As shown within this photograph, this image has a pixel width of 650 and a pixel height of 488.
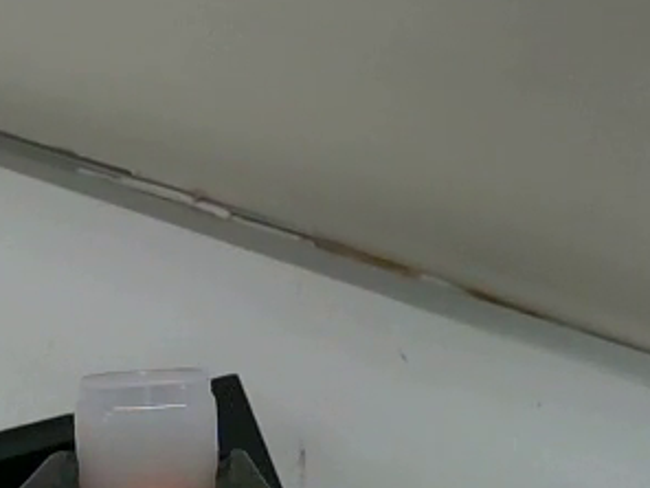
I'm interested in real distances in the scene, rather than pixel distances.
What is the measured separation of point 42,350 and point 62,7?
0.661 feet

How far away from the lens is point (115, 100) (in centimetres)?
53.7

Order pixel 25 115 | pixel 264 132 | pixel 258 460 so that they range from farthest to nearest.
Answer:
pixel 25 115 > pixel 264 132 > pixel 258 460

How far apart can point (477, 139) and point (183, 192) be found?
0.193 meters

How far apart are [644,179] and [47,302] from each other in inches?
12.19

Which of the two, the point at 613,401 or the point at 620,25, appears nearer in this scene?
the point at 620,25

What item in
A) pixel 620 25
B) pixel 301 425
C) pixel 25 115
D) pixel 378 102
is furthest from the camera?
pixel 25 115

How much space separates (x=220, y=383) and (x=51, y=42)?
12.91 inches

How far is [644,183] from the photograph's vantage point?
437mm

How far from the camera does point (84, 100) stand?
0.547 m

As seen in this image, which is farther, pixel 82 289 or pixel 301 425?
pixel 82 289

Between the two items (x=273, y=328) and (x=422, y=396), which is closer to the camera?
(x=422, y=396)

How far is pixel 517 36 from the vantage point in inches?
16.39

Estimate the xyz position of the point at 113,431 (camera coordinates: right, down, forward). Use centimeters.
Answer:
(-3.4, 3.0, 13.4)

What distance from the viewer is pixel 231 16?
18.40 inches

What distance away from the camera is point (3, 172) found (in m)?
0.556

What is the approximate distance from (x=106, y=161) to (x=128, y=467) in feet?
1.513

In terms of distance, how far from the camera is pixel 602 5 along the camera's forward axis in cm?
39.4

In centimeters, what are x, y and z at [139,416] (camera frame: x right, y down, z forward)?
(-3.0, 2.7, 13.5)

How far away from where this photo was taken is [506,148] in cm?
45.3

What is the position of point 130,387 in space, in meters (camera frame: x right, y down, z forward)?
(-0.032, 0.023, 0.137)

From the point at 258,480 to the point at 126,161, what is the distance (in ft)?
1.525

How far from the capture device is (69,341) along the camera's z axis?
454 millimetres
